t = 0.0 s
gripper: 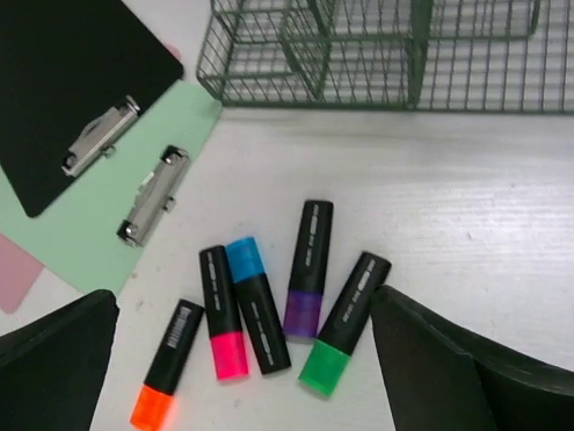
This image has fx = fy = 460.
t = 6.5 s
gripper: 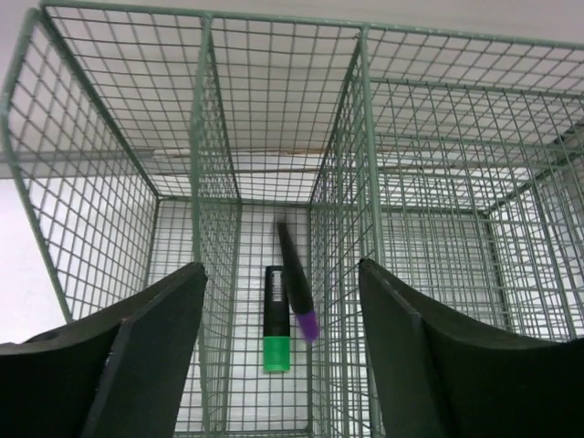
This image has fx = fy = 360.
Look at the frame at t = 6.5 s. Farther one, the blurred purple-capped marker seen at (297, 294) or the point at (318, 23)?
The blurred purple-capped marker seen at (297, 294)

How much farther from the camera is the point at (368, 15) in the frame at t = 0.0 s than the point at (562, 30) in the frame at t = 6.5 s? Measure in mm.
94 millimeters

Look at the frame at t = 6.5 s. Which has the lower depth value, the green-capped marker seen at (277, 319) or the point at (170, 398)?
The point at (170, 398)

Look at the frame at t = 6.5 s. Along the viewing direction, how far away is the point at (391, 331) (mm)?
Approximately 97 millimeters

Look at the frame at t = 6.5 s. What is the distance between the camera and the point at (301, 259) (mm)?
Approximately 405 millimeters

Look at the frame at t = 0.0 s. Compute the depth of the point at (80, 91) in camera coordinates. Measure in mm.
Approximately 476 millimeters

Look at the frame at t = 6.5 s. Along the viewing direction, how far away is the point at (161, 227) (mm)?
Approximately 404 millimeters

